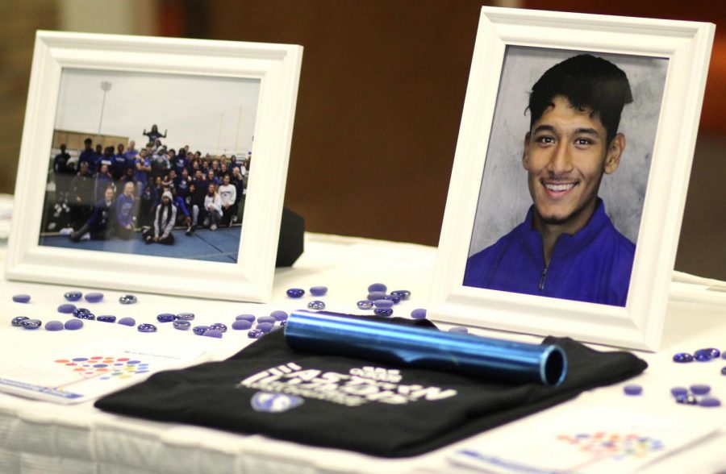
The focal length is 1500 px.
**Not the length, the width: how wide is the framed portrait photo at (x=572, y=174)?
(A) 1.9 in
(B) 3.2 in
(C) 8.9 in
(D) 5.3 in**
C

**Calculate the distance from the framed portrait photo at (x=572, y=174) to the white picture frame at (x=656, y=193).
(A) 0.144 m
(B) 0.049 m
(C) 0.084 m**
C

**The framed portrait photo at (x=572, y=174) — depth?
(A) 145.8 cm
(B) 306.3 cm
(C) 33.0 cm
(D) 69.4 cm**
A

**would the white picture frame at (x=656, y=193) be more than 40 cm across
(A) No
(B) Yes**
A

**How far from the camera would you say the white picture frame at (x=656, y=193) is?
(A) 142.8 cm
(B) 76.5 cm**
A

